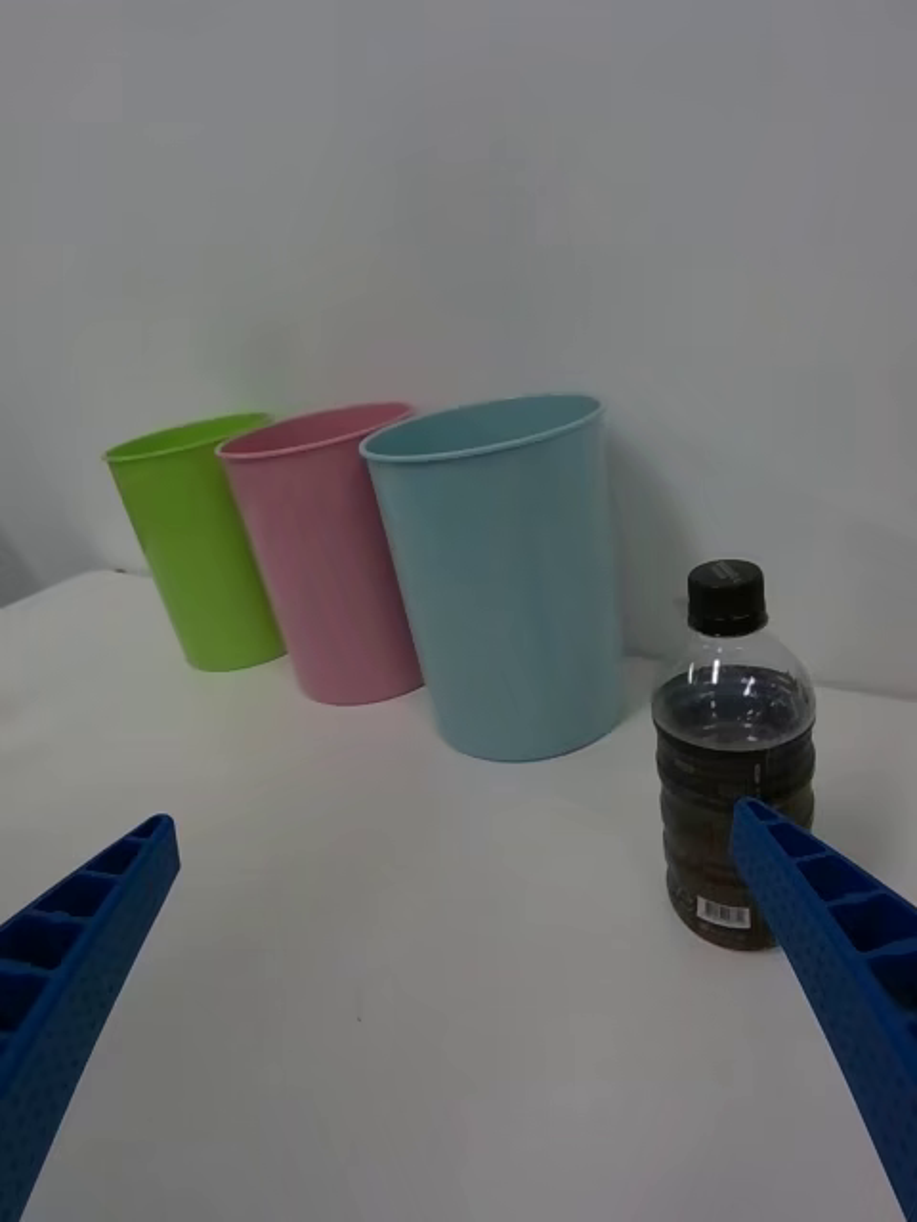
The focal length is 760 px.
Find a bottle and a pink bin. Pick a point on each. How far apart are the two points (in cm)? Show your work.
Bottle: at (734, 764), depth ~ 30.3 cm
Pink bin: at (325, 556), depth ~ 56.2 cm
Offset across the image ~ 23.3 cm
Depth offset = 56.2 - 30.3 = 25.9 cm
Total distance = sqrt(offset across the image**2 + depth offset**2) = sqrt(23.3**2 + 25.9**2) = 34.8 cm
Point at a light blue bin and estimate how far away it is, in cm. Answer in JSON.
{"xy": [505, 575], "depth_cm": 45.5}
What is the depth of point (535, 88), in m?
0.47
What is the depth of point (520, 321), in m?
0.54
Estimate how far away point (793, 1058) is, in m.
0.30
